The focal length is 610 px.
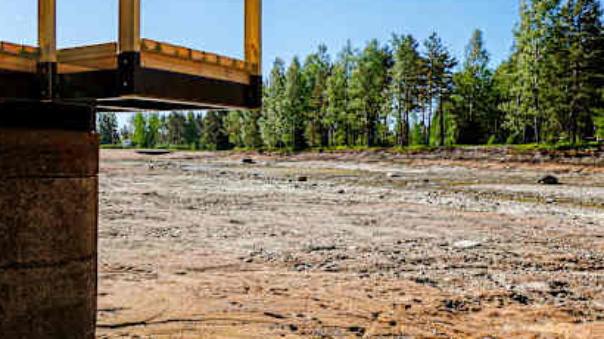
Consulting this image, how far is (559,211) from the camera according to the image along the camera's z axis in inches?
821

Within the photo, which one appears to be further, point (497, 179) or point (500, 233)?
point (497, 179)

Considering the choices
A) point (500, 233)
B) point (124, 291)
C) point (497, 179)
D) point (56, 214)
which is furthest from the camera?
point (497, 179)

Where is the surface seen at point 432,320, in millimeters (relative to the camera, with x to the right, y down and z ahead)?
(1705, 1986, 7952)

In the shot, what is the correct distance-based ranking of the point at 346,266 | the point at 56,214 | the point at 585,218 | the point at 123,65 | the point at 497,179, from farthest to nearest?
1. the point at 497,179
2. the point at 585,218
3. the point at 346,266
4. the point at 56,214
5. the point at 123,65

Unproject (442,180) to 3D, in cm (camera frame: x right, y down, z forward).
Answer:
(826, 71, 3637)

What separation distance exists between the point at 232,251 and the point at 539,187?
22.5m

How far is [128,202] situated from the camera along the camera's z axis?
820 inches

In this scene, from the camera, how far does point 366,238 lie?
14.5 m

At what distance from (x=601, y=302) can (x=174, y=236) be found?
908 cm

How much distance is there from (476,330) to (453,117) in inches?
2817

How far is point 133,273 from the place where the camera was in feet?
33.2

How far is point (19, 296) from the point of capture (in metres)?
4.12

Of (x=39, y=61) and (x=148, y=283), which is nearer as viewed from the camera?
(x=39, y=61)

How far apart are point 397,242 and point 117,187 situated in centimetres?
1592

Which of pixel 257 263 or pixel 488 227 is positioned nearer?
pixel 257 263

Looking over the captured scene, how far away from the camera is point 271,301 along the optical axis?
8.55m

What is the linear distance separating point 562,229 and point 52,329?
15.2 metres

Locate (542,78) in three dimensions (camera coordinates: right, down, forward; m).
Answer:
(20.92, -7.77, 54.63)

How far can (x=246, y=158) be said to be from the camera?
214ft

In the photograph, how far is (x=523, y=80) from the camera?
5573 centimetres

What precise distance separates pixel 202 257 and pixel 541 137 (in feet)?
191

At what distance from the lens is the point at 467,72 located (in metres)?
76.6
